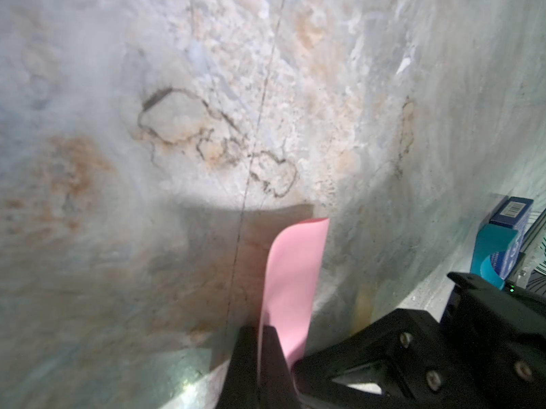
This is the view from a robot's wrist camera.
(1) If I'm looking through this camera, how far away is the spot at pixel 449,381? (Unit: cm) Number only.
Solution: 10.6
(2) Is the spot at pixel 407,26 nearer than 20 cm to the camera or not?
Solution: Yes
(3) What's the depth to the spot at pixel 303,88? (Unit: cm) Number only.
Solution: 8.5
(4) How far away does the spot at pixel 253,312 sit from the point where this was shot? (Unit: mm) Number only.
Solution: 96
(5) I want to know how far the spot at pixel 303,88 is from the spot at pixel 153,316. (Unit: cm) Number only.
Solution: 8.9
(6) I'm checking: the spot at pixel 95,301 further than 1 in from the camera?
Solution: Yes
